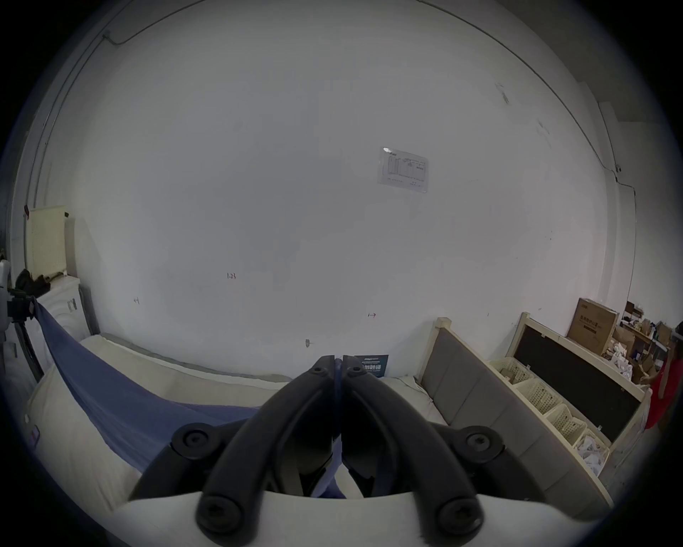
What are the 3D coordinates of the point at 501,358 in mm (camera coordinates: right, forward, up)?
(1196, 1110, -628)

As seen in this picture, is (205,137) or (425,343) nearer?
(205,137)

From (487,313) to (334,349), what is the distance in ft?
2.956

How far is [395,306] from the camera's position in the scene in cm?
87.1

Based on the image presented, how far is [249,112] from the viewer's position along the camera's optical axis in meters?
0.601

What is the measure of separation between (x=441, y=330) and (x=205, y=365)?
1.171 m

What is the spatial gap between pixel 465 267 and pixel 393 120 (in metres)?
0.760

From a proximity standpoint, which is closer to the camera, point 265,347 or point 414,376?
point 265,347

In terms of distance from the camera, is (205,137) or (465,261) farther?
(465,261)

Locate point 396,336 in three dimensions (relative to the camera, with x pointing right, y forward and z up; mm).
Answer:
(259, 908, -296)

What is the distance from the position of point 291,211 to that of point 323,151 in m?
0.269

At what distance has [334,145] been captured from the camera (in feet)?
2.249

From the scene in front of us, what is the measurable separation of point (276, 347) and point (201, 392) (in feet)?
1.311

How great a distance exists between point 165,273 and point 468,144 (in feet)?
5.181

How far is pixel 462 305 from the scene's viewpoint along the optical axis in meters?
0.930

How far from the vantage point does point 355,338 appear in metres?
0.881

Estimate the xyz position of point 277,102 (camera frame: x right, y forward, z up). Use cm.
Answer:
(-26.4, 60.5, 70.4)

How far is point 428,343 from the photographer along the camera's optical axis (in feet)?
2.919

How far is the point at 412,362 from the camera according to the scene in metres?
0.963

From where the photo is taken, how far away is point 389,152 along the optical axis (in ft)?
2.347

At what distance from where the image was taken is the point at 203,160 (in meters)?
0.623
